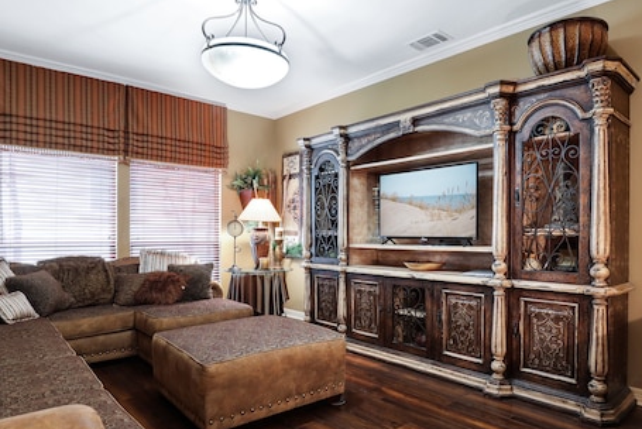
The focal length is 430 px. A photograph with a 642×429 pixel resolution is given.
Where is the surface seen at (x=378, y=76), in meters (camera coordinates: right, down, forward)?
(0.62, -1.42, 4.52)

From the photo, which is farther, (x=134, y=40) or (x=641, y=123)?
(x=134, y=40)

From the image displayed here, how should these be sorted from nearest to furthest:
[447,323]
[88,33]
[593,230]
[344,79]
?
[593,230] → [447,323] → [88,33] → [344,79]

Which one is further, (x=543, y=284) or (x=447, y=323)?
(x=447, y=323)

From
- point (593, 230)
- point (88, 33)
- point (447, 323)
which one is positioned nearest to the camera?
point (593, 230)

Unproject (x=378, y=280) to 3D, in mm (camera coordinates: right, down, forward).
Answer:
(527, 596, 3772)

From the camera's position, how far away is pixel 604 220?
7.95 ft

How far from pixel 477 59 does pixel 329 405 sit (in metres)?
3.02

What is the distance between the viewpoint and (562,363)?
2559 millimetres

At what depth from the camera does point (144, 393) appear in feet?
9.88

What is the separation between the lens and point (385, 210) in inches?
165

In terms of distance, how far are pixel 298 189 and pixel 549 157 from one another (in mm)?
3296

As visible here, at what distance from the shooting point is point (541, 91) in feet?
9.11

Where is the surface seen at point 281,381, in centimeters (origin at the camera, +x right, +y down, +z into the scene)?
(-23, 98, 245)

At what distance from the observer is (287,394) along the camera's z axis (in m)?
2.47

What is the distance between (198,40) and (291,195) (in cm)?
229

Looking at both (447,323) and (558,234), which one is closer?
(558,234)

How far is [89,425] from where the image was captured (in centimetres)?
117

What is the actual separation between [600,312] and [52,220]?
4842mm

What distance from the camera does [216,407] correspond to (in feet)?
7.30

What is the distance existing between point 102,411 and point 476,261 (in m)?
2.96

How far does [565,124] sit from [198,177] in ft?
13.5

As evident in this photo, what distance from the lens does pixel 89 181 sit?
469 cm
